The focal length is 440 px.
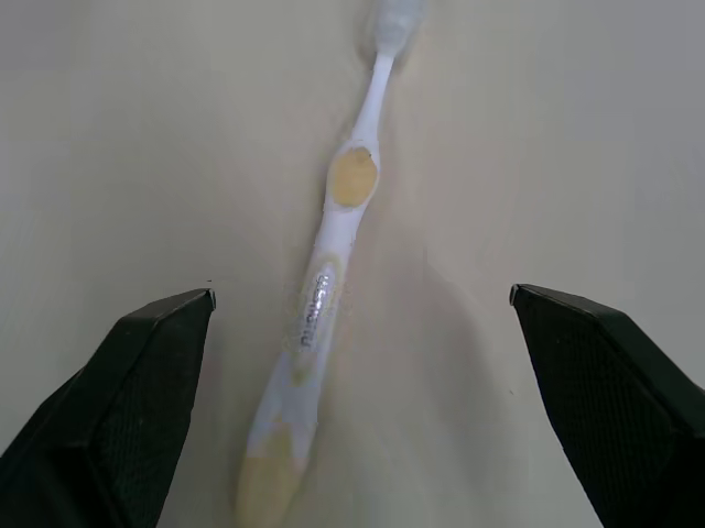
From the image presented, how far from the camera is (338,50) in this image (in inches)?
6.22

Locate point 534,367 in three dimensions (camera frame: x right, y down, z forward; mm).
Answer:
(40, 23, 92)

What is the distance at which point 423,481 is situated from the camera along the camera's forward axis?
11.8cm

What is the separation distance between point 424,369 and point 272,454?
0.048 m

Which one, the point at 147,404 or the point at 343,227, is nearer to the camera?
the point at 147,404

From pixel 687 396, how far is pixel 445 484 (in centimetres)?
7.5

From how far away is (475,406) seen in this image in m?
0.123

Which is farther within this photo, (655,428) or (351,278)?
(351,278)

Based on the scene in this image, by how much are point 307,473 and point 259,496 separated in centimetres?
1.4

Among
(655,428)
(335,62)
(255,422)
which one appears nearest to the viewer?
(655,428)

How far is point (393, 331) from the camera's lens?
13.0cm

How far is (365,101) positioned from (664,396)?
0.383 feet

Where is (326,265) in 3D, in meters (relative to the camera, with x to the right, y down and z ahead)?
(-0.006, 0.001, 0.124)

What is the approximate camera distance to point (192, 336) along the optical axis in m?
0.086

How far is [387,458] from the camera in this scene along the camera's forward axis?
0.120 metres

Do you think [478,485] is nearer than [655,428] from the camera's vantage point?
No

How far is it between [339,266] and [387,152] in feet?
0.150

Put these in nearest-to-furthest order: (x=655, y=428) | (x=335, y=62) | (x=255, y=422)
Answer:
(x=655, y=428) → (x=255, y=422) → (x=335, y=62)

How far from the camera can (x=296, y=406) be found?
114mm

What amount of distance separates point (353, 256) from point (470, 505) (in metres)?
0.076

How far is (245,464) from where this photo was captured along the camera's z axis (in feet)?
0.366

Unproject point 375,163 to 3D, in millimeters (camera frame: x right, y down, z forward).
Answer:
(9, -30, 134)

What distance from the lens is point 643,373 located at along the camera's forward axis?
0.061 metres
